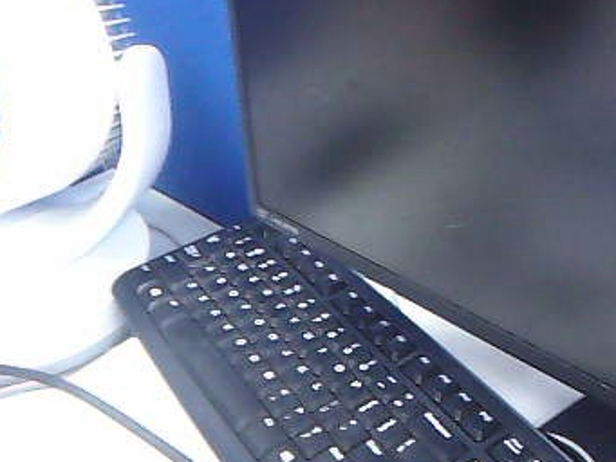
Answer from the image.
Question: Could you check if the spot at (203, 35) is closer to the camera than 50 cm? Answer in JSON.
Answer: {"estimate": false}

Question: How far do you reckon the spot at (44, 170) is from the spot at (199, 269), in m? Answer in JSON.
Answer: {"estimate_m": 0.135}

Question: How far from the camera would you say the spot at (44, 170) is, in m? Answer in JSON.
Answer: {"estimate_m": 0.552}

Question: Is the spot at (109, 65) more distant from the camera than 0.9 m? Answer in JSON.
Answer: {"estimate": false}

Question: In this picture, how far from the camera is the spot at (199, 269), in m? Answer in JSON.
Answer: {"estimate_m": 0.629}

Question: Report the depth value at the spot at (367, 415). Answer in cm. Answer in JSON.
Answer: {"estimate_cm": 48.9}

